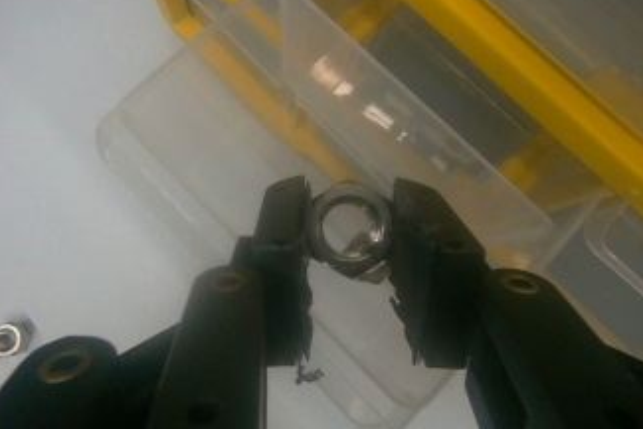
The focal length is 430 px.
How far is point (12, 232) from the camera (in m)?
0.31
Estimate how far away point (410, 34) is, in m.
0.23
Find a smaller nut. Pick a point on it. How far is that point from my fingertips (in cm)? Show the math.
Where the fingertips would meet: pixel (339, 216), depth ≈ 11.2 cm
Smaller nut: pixel (10, 335), depth ≈ 29.1 cm
Forward = object depth − fingertip depth = 29.1 − 11.2 = 17.9 cm
Right of the fingertips ≈ -21.0 cm
Down from the fingertips ≈ 9.2 cm
Total distance = √(forward² + right² + down²) = √(17.9² + (-21.0)² + 9.2²) = 29.1 cm
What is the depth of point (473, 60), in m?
0.12
